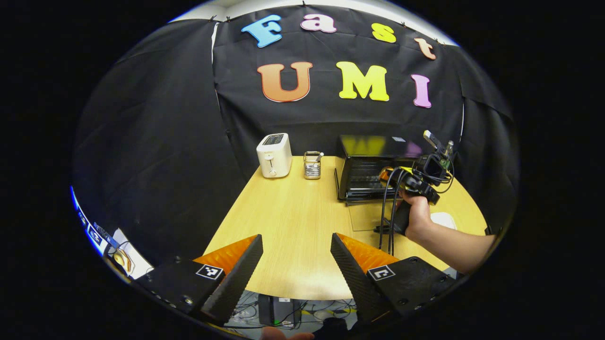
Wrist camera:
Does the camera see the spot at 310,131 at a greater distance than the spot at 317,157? yes
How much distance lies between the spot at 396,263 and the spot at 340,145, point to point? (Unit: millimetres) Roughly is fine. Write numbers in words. four hundred eighty-one millimetres
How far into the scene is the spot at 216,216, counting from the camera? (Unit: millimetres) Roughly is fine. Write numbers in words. seven hundred seventy-eight millimetres
